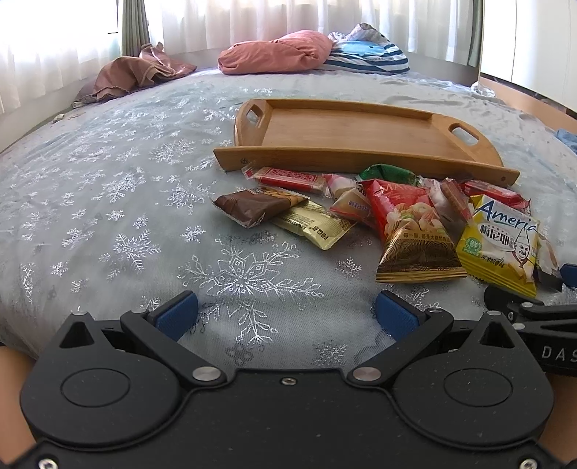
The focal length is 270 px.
Query: Find the real distance, not the image one, between pixel x=140, y=284 and pixel x=97, y=216. Use inches. Digits only.
Result: 4
Query: What's the depth to pixel x=413, y=49 in inches? Digits only.
Result: 52
Query: Distance, pixel x=449, y=338 to pixel x=413, y=49 in inches? Digits only.
Result: 75
Query: Am I right that pixel x=449, y=338 is closer to the camera than pixel x=140, y=284, or not?
Result: yes
Query: What distance separates pixel x=96, y=295 from the camera in inches? Digits only.
Result: 6
